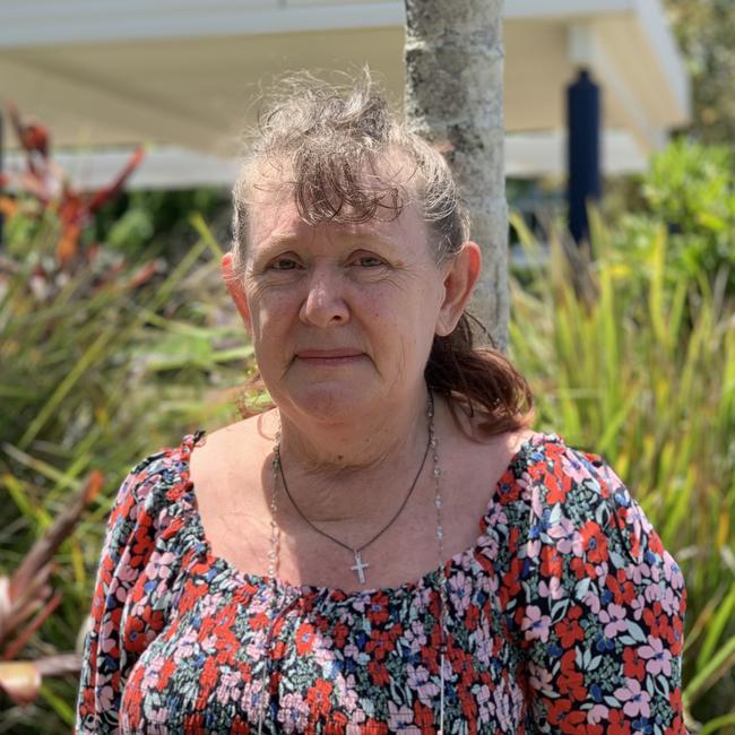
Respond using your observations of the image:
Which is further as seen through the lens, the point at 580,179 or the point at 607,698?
the point at 580,179

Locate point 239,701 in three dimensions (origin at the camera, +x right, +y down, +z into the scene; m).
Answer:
(-0.20, 0.52, 1.85)

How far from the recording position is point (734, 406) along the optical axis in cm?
392

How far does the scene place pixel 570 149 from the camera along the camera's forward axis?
8.23 m

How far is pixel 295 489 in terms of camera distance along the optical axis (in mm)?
2094

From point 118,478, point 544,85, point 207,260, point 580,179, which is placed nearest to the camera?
point 118,478

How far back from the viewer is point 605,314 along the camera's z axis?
4008 millimetres

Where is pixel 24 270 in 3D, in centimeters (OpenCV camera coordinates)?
(-139, -39, 477)

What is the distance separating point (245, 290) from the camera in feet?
6.56

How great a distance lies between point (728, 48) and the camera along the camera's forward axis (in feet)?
68.0

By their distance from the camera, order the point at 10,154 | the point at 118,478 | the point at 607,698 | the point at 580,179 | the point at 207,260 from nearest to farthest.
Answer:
the point at 607,698
the point at 118,478
the point at 207,260
the point at 580,179
the point at 10,154

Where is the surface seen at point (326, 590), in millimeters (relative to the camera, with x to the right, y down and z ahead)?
(-68, 365, 1928)

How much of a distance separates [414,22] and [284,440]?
3.28 ft

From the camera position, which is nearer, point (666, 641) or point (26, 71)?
point (666, 641)

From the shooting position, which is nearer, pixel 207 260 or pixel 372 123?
pixel 372 123

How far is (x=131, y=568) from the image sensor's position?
6.93 feet

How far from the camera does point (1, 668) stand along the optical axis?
9.78ft

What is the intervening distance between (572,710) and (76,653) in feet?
7.42

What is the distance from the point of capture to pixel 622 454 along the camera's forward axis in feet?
11.9

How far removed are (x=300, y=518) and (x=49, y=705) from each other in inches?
90.1

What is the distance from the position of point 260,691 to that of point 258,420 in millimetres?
600

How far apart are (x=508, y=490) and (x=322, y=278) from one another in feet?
1.53

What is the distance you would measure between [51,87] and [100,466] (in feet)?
20.7
